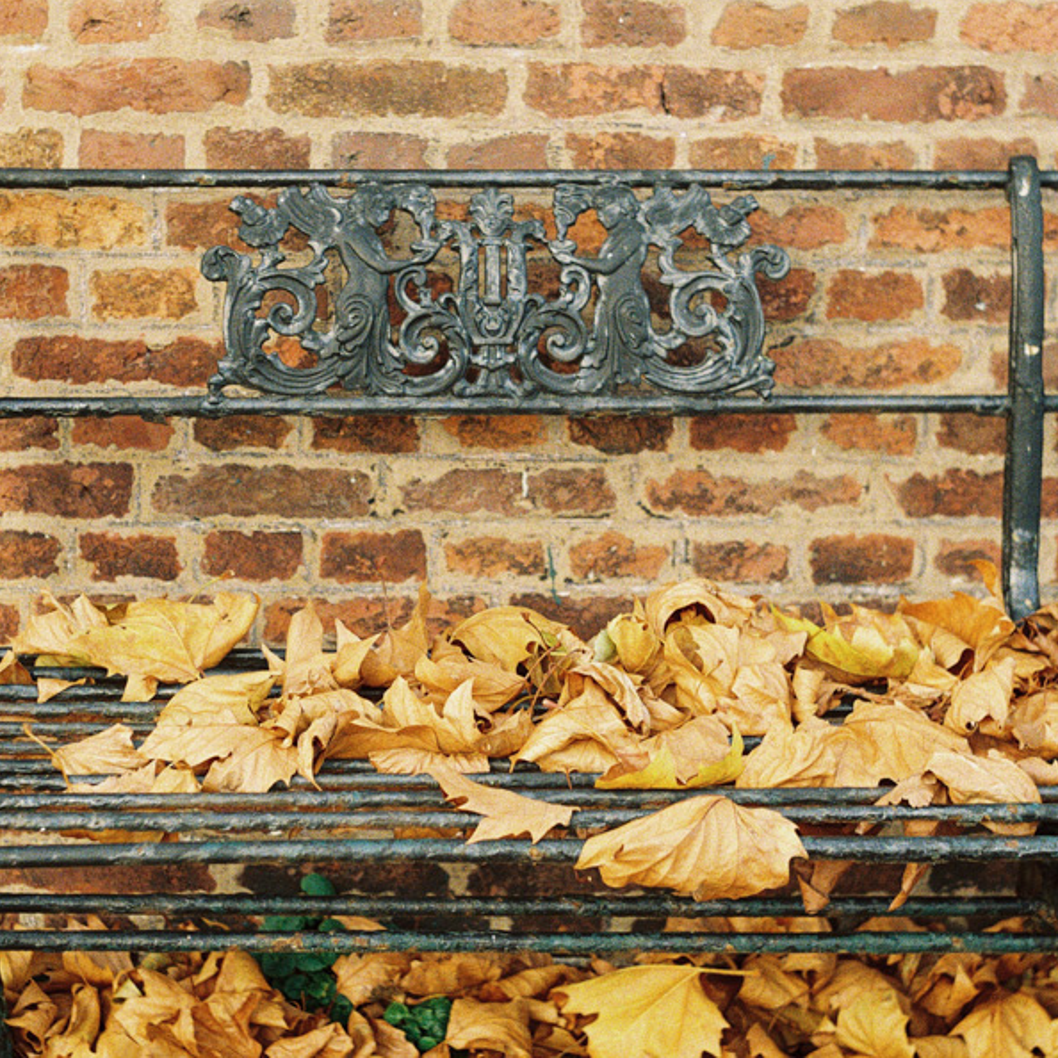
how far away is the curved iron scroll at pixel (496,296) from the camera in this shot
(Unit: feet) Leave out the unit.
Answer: 5.0
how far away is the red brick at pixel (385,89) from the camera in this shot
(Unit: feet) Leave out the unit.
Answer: 5.2
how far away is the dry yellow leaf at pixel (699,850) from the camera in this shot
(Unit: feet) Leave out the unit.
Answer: 4.0
